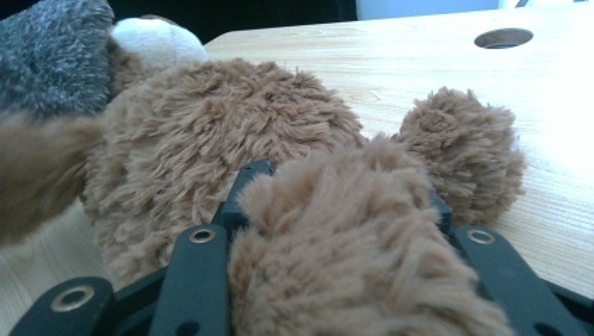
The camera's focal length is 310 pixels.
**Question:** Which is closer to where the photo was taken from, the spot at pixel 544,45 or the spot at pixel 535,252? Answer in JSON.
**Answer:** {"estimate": "spot at pixel 535,252"}

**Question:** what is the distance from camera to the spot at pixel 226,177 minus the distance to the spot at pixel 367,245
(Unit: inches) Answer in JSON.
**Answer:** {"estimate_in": 1.7}

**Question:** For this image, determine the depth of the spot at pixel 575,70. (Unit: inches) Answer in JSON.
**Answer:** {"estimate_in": 9.4}

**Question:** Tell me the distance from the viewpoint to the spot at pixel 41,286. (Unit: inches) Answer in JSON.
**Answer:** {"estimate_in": 9.0}

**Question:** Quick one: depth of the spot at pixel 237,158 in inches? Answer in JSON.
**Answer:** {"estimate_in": 4.4}

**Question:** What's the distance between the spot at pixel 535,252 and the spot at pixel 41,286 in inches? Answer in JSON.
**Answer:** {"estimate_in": 12.7}

